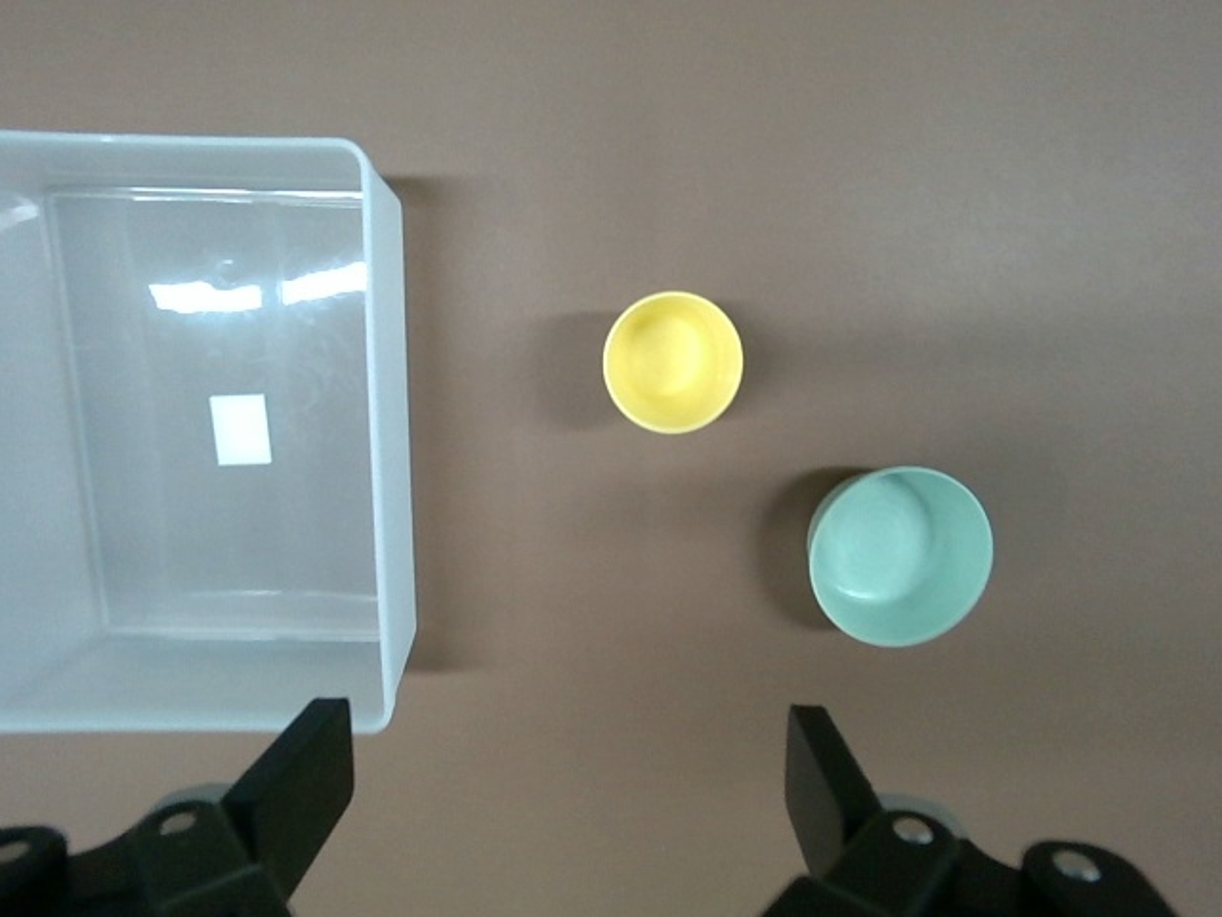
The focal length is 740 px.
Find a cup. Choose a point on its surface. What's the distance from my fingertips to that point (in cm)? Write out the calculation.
Where the fingertips would meet: pixel (570, 746), depth ≈ 16.4 cm
Cup: pixel (902, 535), depth ≈ 51.7 cm
Forward = object depth - fingertip depth = 51.7 - 16.4 = 35.3 cm
Right of the fingertips ≈ 21.0 cm
Down from the fingertips ≈ -1.4 cm
Straight-line distance = √(forward² + right² + down²) = √(35.3² + 21.0² + (-1.4)²) = 41.1 cm
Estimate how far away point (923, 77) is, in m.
0.458
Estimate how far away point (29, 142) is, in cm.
36.0
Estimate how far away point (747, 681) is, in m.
0.537
